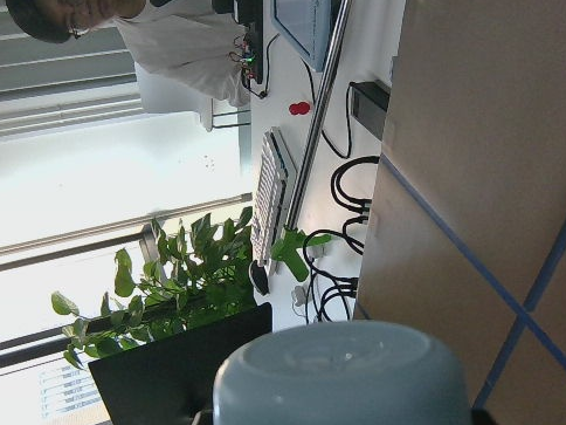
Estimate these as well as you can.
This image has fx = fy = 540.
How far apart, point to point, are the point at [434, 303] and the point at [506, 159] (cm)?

20.0 cm

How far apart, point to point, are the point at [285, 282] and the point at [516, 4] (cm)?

101.0 cm

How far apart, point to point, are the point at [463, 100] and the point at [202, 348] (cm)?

66.7 cm

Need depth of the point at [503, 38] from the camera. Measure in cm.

38.3 cm

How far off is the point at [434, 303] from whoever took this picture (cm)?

55.4 cm

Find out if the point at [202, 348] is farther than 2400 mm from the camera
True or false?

false

